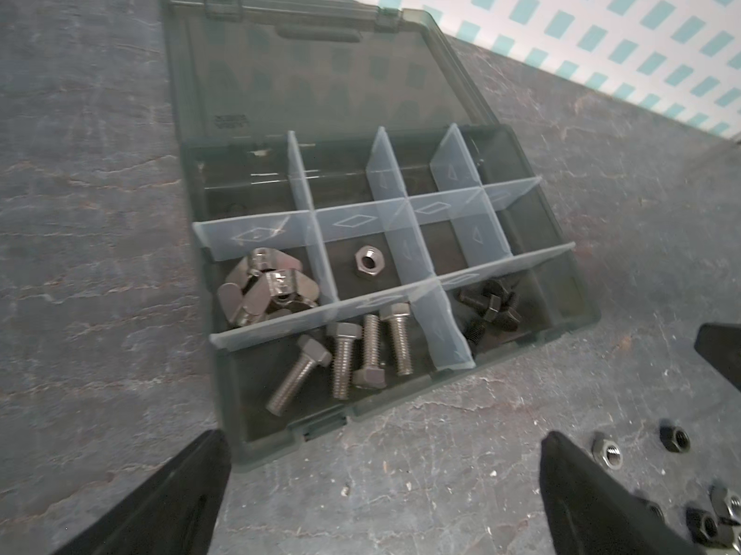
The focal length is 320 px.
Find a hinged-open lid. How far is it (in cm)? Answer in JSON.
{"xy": [322, 69], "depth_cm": 33.5}
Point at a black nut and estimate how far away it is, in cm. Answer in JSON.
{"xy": [676, 440], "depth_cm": 30.4}
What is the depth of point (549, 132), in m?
0.419
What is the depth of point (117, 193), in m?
0.236
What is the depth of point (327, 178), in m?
0.289
